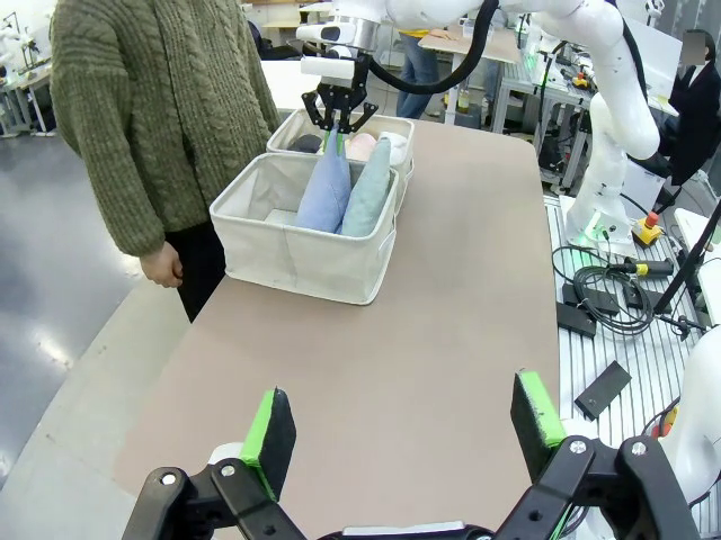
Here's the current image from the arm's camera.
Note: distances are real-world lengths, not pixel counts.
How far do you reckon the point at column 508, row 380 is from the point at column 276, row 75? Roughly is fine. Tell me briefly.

~59 inches

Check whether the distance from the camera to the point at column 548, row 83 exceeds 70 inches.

yes

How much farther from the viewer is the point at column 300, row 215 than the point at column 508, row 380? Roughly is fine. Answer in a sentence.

My estimate is 5 inches.

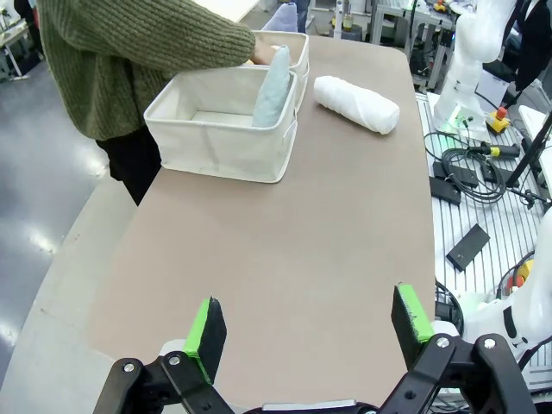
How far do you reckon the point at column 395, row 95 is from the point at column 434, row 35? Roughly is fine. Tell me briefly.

~92 inches

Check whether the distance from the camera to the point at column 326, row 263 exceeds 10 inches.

yes

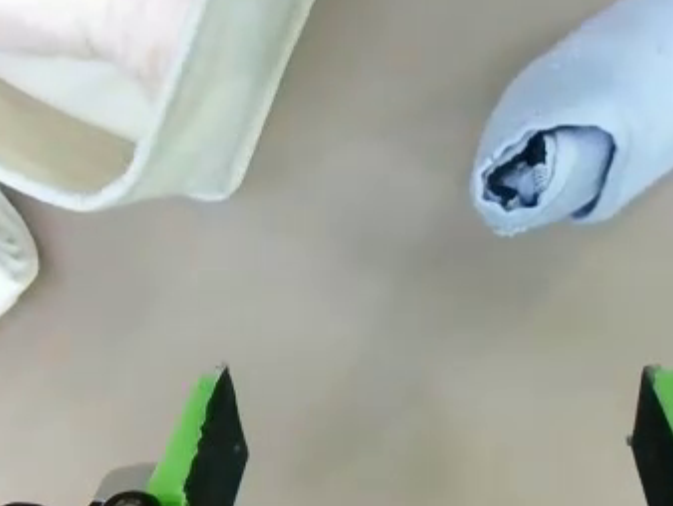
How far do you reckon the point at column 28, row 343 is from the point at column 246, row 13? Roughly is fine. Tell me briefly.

~11 inches

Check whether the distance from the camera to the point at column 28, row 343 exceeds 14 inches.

yes

